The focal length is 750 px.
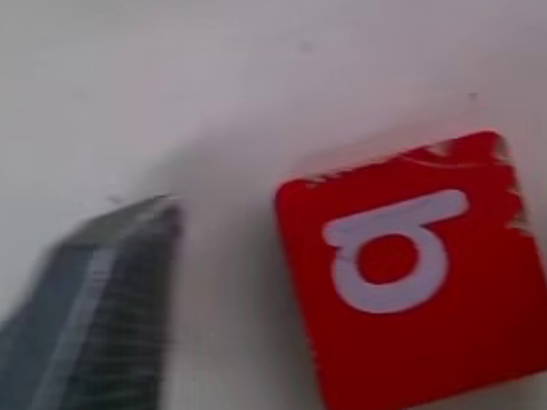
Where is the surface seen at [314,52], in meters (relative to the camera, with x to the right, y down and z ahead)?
(0.006, -0.021, 0.101)

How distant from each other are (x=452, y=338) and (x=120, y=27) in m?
0.061

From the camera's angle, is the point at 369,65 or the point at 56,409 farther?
the point at 369,65

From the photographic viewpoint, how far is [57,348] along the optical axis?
6.8 centimetres

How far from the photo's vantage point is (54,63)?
10.4 cm

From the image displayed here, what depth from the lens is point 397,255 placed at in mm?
91

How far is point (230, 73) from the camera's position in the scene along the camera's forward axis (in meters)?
0.102

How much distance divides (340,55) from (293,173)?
0.017 m

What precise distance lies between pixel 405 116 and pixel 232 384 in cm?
4.2

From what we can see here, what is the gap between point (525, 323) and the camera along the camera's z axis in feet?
0.293

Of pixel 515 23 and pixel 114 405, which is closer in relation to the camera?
pixel 114 405

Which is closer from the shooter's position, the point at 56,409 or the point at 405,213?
the point at 56,409

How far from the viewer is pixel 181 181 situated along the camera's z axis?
4.00 inches

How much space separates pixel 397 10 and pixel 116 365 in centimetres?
5.9

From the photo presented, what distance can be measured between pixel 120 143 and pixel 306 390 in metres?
0.041

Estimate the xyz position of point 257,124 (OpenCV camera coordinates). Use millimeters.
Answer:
(-2, -11, 101)

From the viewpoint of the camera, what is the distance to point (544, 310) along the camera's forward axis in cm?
8.9

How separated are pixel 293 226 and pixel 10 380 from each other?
1.52 inches

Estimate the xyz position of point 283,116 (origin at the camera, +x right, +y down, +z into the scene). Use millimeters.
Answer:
(2, -12, 101)

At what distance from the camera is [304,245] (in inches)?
3.64

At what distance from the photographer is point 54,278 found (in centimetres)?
7.6
